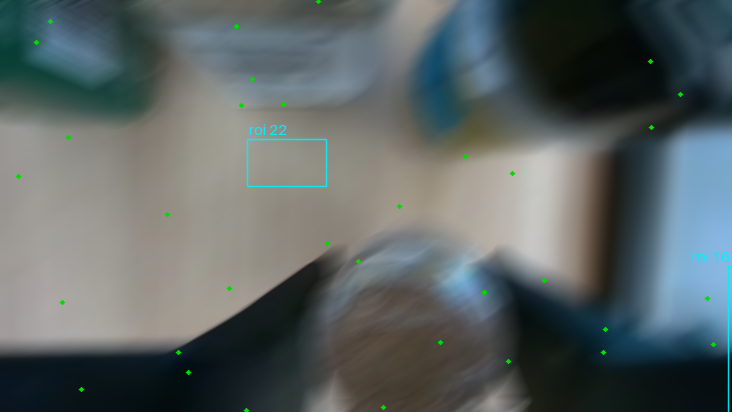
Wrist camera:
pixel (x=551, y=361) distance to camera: 0.069 meters
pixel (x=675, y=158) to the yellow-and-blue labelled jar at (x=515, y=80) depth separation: 0.127 meters
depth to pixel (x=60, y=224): 0.127 meters
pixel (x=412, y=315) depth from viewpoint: 0.069 meters
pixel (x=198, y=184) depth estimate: 0.131 meters
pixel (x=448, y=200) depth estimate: 0.141 meters
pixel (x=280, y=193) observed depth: 0.134 meters
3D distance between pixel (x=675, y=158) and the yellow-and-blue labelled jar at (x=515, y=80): 0.181 meters
